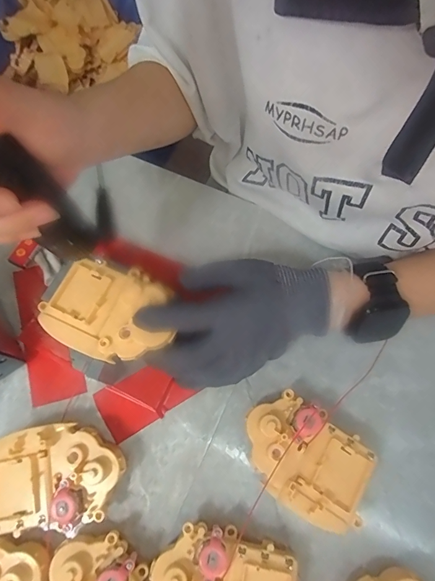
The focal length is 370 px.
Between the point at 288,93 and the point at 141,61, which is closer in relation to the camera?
the point at 288,93

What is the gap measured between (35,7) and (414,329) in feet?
2.796

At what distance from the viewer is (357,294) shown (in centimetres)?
29.8

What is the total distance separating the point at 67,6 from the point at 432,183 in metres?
0.765

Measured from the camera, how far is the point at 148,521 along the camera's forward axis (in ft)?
0.962

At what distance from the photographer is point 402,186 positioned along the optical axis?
0.856ft

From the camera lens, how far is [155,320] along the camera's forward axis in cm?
27.4

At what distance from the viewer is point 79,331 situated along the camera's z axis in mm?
283

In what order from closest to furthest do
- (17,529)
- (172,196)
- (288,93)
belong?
(288,93) → (17,529) → (172,196)

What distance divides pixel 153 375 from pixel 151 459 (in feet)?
0.219

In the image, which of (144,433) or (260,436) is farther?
(144,433)

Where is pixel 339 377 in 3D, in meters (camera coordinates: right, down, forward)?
(0.107, 0.076, 0.327)

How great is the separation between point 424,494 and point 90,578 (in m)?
0.257

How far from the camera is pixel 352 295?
0.982ft

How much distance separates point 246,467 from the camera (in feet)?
0.994

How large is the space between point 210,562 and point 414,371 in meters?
0.221

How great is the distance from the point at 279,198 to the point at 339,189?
9.4cm

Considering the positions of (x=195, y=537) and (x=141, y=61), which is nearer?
(x=195, y=537)

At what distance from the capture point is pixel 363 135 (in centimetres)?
24.6

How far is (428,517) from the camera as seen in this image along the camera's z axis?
0.292 m

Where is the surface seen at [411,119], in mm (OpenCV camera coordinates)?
(115, -101, 222)

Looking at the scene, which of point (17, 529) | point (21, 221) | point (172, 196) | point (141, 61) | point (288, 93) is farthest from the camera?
point (172, 196)

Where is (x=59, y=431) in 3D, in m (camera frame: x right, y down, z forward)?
(-0.121, 0.109, 0.289)
